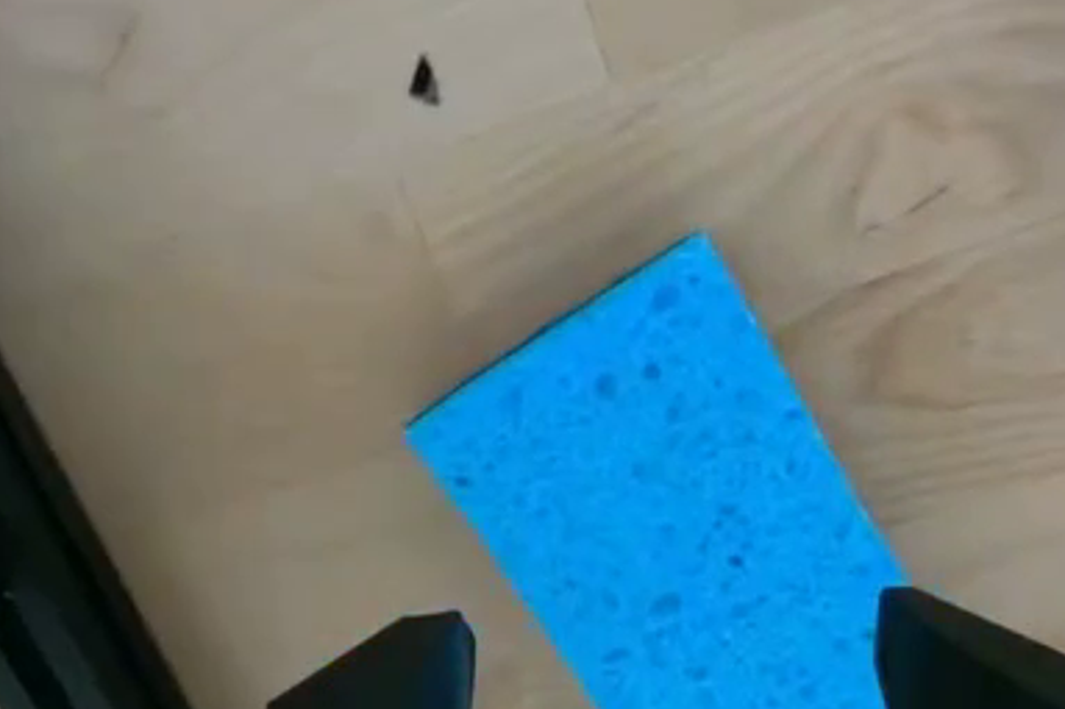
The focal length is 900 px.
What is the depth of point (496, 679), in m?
0.192
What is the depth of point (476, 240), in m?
0.165
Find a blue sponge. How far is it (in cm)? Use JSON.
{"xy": [629, 460], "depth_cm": 16.0}
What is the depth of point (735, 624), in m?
0.169
